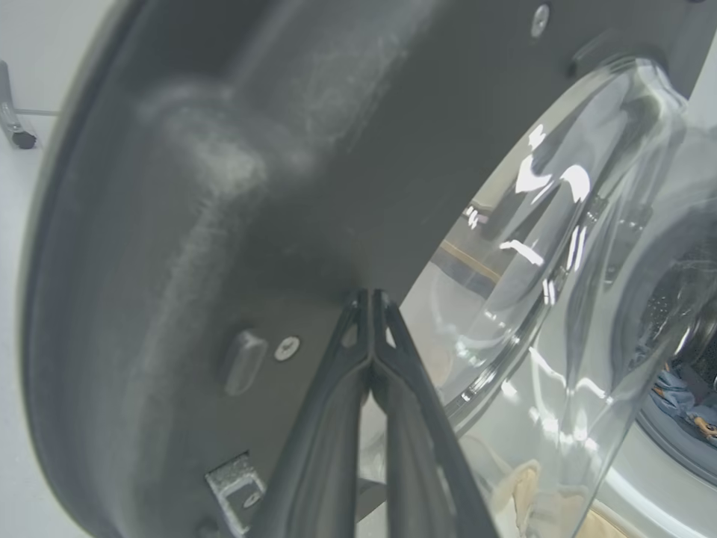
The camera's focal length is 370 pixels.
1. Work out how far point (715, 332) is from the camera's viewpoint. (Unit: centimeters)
The camera is 58.8 centimeters from point (715, 332).
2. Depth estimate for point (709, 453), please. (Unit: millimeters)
376 millimeters from the camera.
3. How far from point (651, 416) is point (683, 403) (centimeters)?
About 5.8 centimeters apart.
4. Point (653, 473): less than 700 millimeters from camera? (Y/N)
Y.
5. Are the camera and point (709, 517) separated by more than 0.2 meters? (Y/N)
Y.
